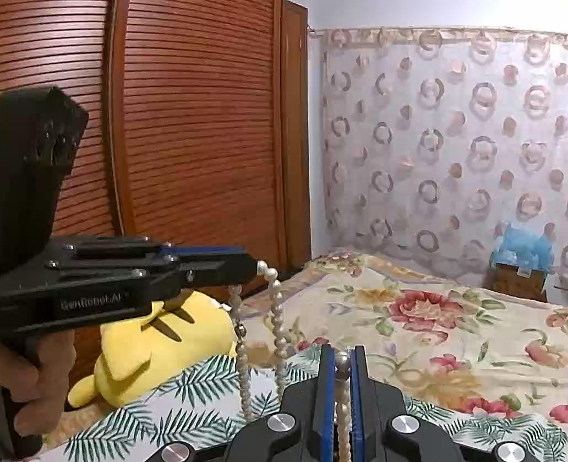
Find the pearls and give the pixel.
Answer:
(277, 319)

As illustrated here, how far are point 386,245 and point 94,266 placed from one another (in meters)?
2.223

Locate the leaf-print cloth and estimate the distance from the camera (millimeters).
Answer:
[168,418], 411 millimeters

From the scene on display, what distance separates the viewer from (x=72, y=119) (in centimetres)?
15.4

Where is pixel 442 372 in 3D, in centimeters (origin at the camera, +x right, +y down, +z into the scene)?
(42.4, 38.3, 79.2)

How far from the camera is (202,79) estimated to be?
1.044m

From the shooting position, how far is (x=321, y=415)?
0.079 metres

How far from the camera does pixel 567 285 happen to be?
4.724 ft

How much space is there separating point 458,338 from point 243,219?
34.78 inches

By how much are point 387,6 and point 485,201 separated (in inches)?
56.47

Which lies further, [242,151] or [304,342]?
[242,151]

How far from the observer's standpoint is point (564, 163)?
4.509ft

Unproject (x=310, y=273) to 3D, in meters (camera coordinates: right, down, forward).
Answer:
(0.112, 0.178, 1.419)

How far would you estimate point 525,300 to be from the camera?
3.480 feet

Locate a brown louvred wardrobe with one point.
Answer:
(152,121)

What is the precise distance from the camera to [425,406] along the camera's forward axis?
26.77 inches

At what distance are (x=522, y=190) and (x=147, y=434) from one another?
6.662 ft

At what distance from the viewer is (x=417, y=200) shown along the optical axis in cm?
200.8

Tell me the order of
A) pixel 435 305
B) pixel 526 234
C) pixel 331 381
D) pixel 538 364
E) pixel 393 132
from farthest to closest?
pixel 393 132 > pixel 526 234 > pixel 435 305 > pixel 538 364 > pixel 331 381

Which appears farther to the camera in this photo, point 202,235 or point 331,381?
point 202,235

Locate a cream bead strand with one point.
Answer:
(344, 451)
